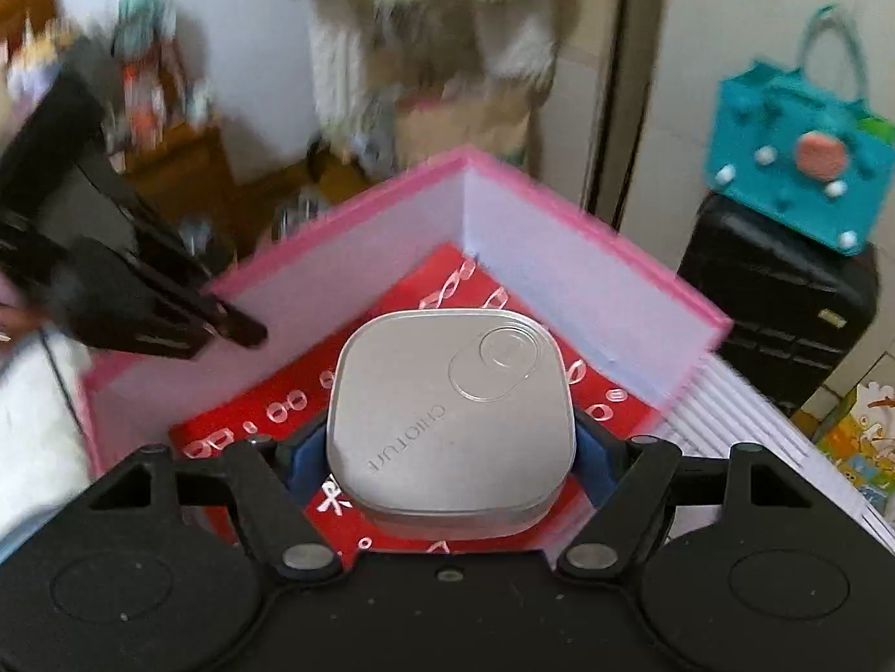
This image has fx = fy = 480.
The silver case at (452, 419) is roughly 2.5 in across.
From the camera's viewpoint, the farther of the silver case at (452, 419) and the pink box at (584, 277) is the pink box.
